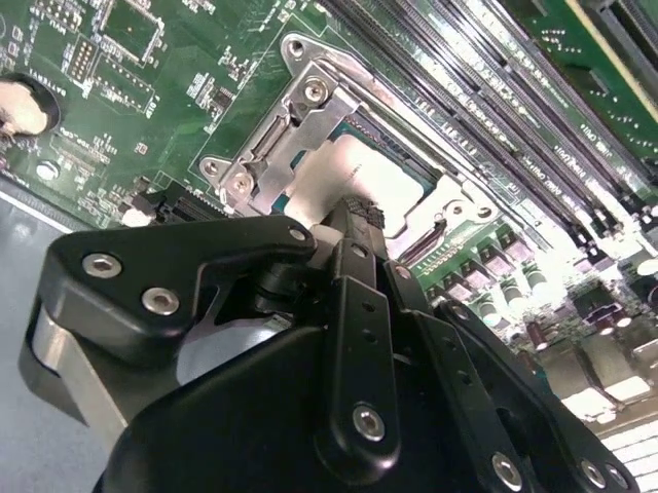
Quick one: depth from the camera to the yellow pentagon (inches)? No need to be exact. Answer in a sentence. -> I can't tell, because I don't see any yellow pentagon.
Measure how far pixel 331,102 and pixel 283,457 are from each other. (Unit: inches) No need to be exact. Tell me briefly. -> About 4 inches, straight-line.
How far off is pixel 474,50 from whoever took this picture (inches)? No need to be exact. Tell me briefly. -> It's 5 inches away.
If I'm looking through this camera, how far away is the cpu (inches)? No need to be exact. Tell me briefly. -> It's 6 inches away.
